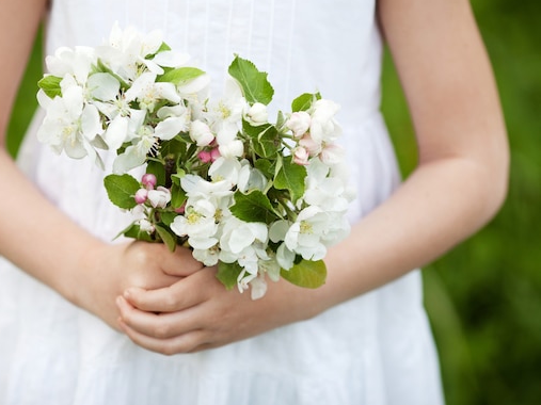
1. Estimate how far from the lens the white flower at pixel (63, 123) is.
About 84.9 cm
2. What would the bouquet of apple blossoms at pixel (204, 157) measure tip to tip?
About 21.0 cm
